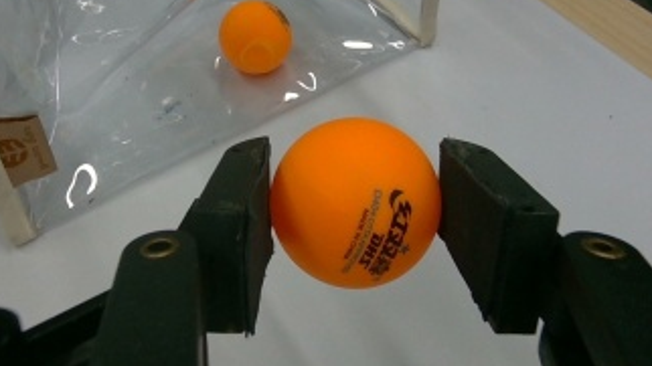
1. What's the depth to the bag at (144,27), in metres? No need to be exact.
0.27 metres
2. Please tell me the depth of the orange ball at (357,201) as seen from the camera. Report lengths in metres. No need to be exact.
0.08 metres
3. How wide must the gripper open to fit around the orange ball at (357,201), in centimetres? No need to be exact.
3 centimetres
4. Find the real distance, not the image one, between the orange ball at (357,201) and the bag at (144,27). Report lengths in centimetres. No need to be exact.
24 centimetres
